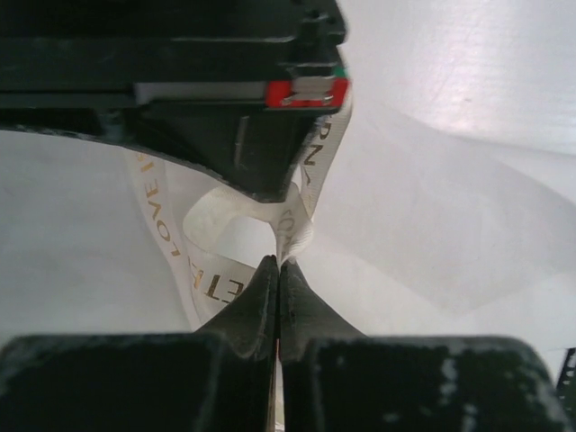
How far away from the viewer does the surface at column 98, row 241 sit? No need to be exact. 19 cm, roughly.
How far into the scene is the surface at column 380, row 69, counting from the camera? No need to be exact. I'd say 21 cm.
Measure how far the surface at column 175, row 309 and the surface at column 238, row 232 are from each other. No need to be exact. ~6 cm
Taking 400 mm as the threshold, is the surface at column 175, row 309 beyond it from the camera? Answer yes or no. No.
